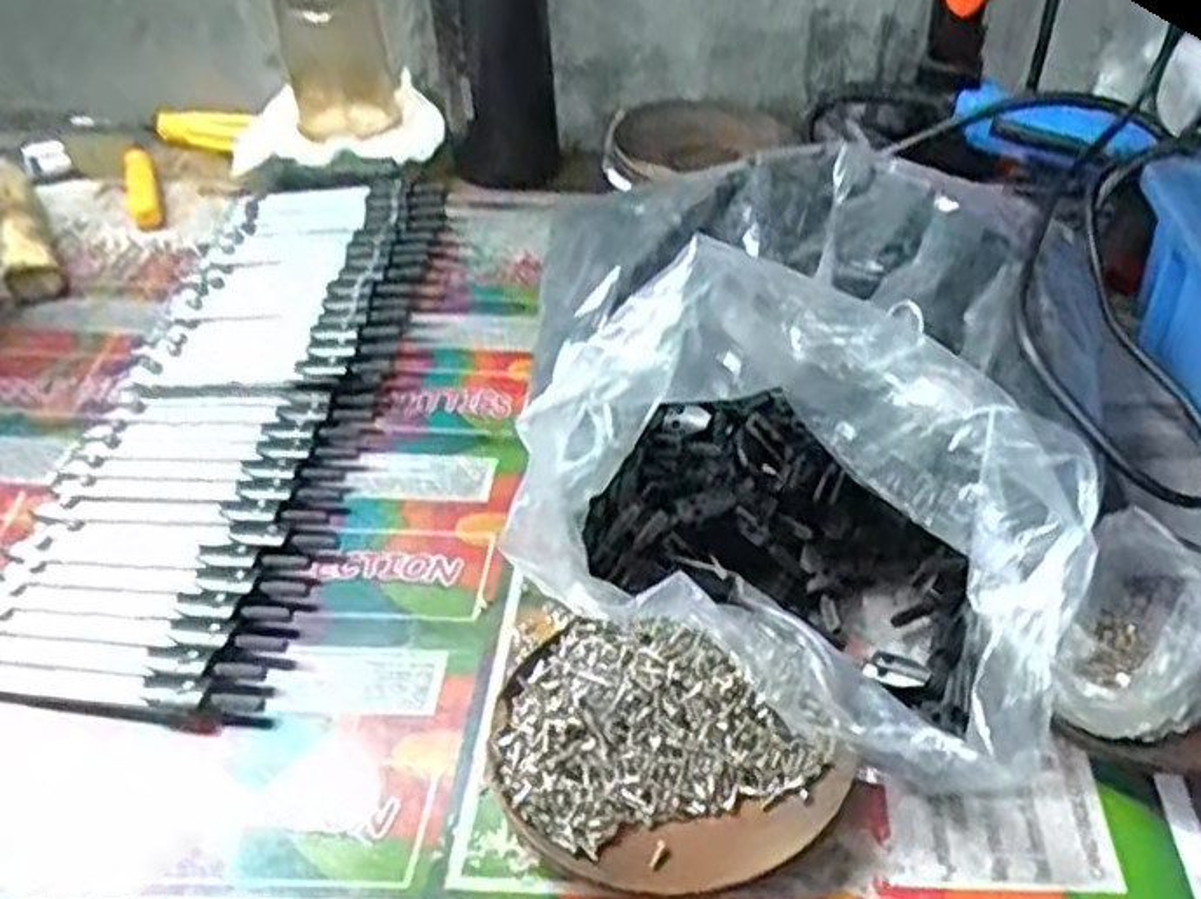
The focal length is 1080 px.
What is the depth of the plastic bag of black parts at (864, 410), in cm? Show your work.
Endpoints: (853, 148), (857, 766)
Real span: about 21.9 cm
Apparent span = sqrt((857 - 853)^2 + (766 - 148)^2) = 618 px
Depth = focal length * real span / apparent span = 1080 * 21.9 / 618 = 38.3 cm
